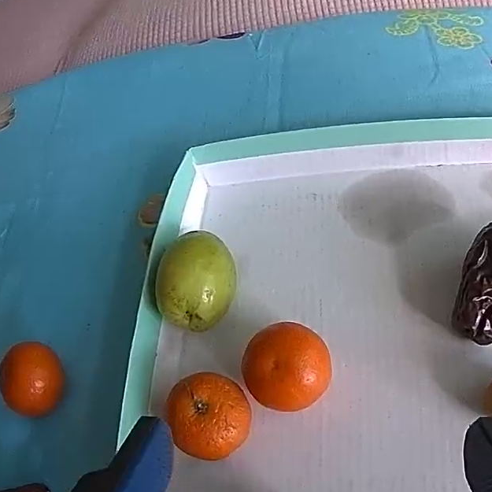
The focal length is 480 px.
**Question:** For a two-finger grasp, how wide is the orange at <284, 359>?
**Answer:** 1.4 inches.

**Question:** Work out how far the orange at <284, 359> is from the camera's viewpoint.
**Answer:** 7.2 inches.

